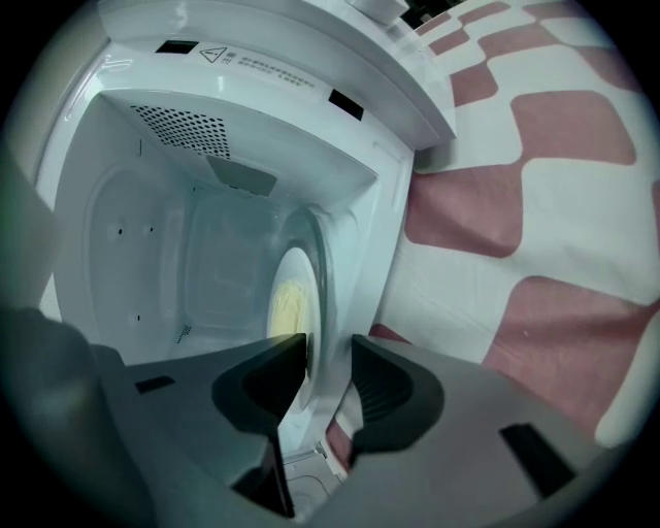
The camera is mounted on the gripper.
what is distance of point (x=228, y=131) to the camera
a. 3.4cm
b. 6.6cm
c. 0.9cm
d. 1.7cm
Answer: b
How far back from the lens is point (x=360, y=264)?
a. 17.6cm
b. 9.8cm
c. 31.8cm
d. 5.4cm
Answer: b
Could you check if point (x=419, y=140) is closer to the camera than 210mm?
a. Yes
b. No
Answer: a
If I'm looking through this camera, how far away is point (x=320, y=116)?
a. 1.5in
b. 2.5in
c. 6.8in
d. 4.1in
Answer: b
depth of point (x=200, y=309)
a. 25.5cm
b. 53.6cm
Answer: a
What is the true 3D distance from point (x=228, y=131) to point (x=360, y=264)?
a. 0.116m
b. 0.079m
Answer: a
